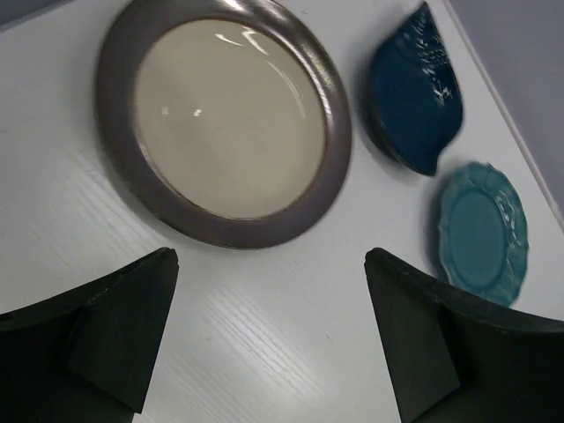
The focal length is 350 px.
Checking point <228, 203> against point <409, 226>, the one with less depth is point <228, 203>.
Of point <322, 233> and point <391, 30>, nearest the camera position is point <322, 233>.
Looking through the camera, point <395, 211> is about 40 cm away.
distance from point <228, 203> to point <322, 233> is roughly 11 cm
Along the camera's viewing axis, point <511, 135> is 54 cm out.
